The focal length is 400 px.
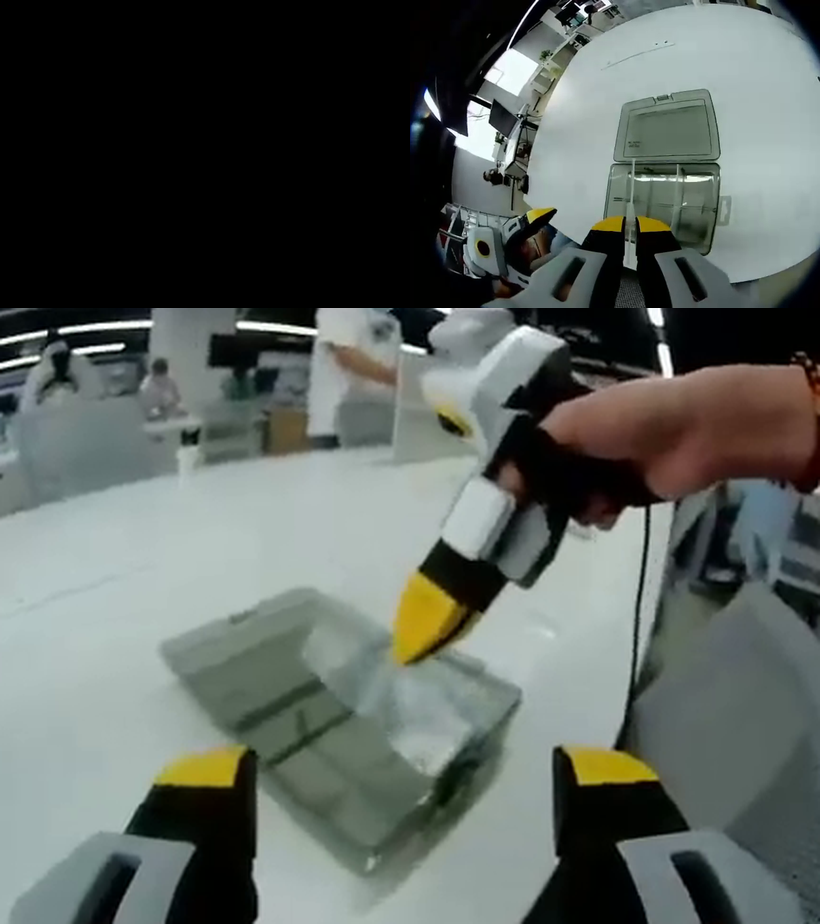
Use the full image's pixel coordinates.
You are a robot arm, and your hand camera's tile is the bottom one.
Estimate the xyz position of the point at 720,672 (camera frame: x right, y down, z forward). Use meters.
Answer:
(0.232, 0.048, 0.235)

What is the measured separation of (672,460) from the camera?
0.502ft

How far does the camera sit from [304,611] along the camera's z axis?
0.383m

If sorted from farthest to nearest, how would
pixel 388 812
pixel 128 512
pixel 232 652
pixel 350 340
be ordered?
1. pixel 350 340
2. pixel 128 512
3. pixel 232 652
4. pixel 388 812

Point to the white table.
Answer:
[3, 687]

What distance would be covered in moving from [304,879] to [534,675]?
0.879 feet

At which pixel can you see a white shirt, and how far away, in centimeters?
(336, 322), 127.8 centimeters

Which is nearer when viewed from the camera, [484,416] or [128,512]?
[484,416]

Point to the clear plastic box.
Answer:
[344,715]

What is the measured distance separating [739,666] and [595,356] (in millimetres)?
5352

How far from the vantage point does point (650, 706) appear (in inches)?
11.98

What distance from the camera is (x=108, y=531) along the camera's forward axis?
569 mm

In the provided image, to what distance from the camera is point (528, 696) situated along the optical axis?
1.126 feet

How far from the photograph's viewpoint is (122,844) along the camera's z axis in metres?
0.055

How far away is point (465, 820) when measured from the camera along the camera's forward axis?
0.769 feet

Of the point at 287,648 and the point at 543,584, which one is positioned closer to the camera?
the point at 287,648

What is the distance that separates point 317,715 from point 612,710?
0.255m

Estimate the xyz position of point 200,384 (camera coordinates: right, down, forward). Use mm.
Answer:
(-2385, -2565, 3577)

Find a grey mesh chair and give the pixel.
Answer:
(780, 744)

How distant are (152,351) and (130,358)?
0.308 meters

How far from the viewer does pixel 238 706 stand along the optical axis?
0.256 meters
